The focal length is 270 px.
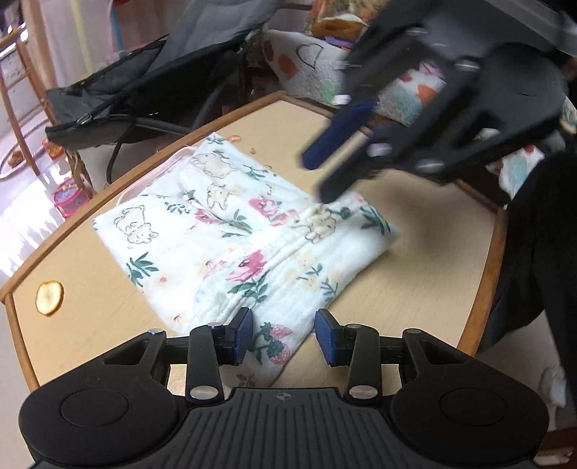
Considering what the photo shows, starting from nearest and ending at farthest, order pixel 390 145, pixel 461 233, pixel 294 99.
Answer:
pixel 390 145
pixel 461 233
pixel 294 99

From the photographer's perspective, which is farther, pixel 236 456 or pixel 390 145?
pixel 390 145

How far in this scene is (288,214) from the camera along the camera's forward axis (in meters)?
0.205

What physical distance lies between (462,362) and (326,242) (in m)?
0.132

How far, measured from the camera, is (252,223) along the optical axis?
20.1 cm

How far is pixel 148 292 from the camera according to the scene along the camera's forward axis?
0.597 feet

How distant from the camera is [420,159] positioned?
10.4 cm

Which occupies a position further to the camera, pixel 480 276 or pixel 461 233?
pixel 461 233

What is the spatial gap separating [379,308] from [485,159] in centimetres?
13.9

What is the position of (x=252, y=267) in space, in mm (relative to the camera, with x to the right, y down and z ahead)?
(-21, 11, 176)

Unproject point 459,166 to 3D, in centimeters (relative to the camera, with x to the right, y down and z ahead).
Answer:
(7.2, -3.4, 9.0)

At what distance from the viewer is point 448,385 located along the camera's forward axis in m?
0.055

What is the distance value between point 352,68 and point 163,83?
1.809ft

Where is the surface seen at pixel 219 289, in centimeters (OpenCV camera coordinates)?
(-4.3, 2.6, 17.3)

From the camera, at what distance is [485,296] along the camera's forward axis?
0.196 meters

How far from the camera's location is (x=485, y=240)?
9.36 inches

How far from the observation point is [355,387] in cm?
6.3

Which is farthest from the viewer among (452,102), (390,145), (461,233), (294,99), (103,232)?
(294,99)

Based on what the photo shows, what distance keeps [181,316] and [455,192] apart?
322 millimetres

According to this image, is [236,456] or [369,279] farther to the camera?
[369,279]

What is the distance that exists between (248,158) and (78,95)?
2.896ft

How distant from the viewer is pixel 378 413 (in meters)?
0.050

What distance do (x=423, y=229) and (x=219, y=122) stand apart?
0.948 feet
